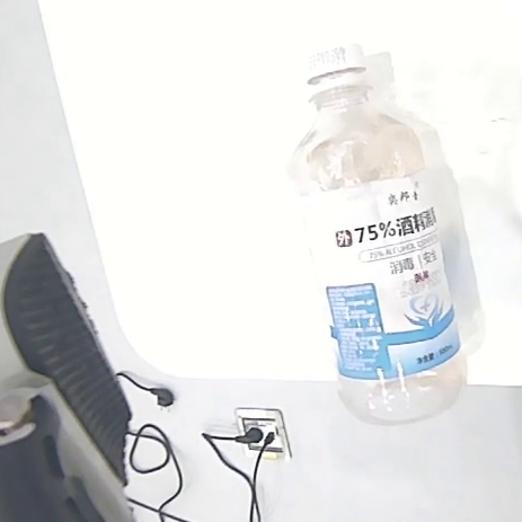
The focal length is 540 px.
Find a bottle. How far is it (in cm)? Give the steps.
Location: (364, 186)
Endpoints: (334, 49), (416, 420)
Apparent span = sqrt((416 - 334)**2 + (420 - 49)**2) = 380 px
True span ~ 17.6 cm
Depth = focal length * true span / apparent span = 540 * 17.6 / 380 = 25.0 cm
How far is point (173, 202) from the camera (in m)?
0.347
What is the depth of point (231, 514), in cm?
121.4
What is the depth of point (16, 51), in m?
1.178
